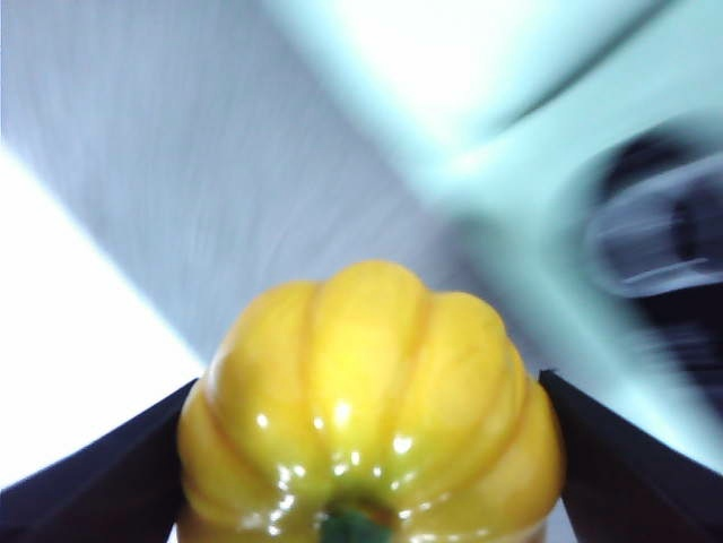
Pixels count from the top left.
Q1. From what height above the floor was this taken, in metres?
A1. 0.214 m

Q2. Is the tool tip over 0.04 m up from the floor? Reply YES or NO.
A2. YES

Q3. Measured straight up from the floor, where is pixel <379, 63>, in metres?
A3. 0.047 m

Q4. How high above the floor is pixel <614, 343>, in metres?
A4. 0.053 m

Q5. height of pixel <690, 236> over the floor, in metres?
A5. 0.063 m

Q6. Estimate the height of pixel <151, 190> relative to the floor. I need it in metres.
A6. 0.000 m

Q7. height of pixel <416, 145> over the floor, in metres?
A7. 0.052 m

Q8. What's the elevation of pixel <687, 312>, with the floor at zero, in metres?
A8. 0.055 m

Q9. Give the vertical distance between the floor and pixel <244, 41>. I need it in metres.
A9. 0.000 m

